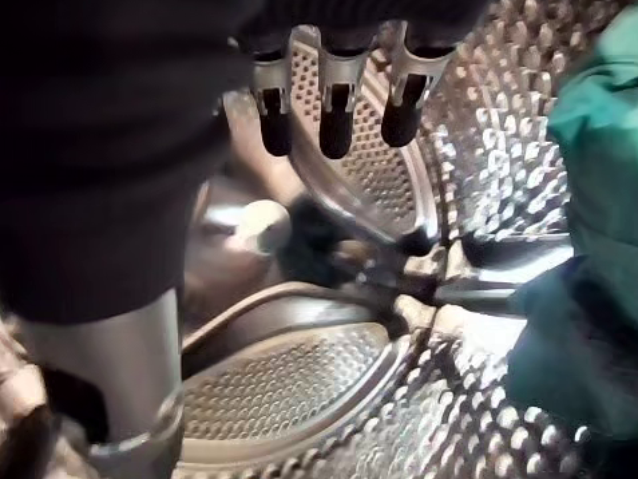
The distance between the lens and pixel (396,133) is 7 inches.
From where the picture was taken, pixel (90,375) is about 3 inches away.
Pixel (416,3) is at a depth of 4 inches.
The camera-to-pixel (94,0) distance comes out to 2 inches.
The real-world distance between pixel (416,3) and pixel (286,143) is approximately 4 inches.
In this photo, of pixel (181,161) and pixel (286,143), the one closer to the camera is pixel (181,161).
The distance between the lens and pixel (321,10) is 4 inches.
